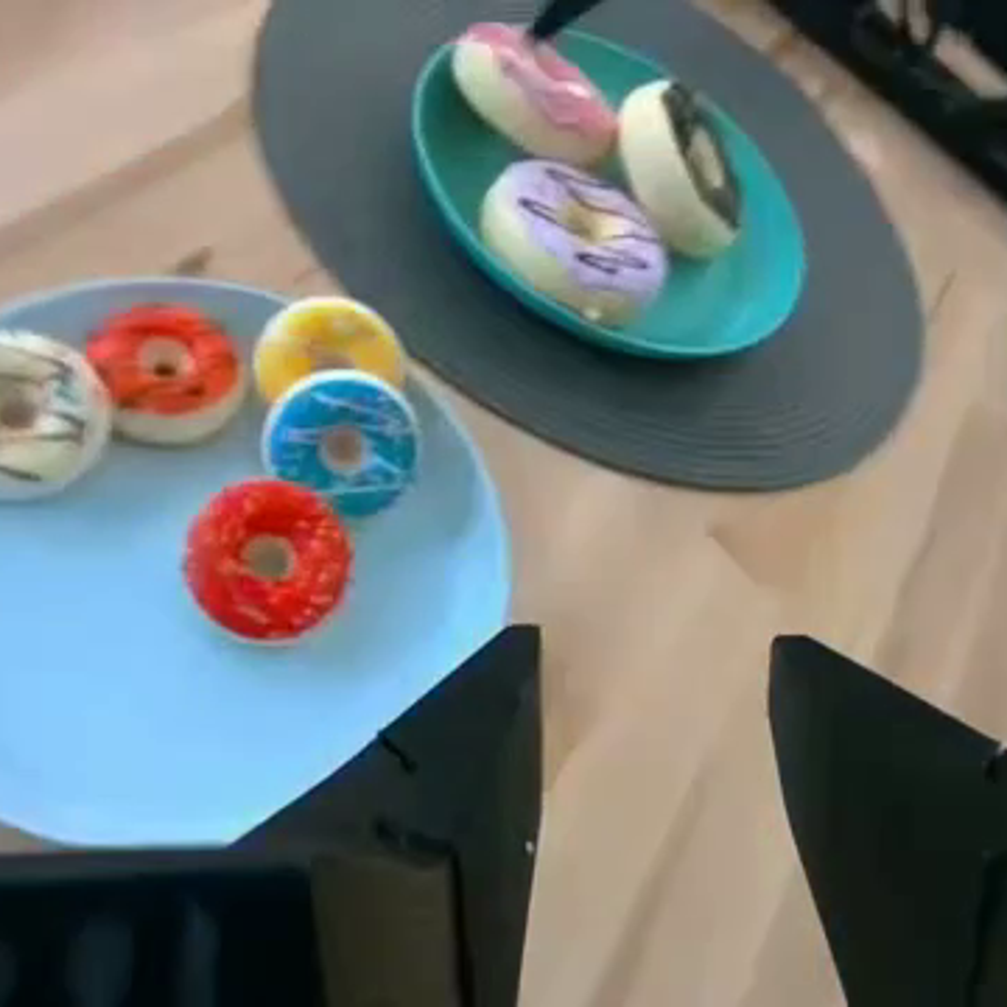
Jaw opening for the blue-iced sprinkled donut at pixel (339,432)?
About 1.9 inches.

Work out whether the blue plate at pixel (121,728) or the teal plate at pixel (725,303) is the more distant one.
The teal plate.

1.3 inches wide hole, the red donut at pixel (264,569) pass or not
No.

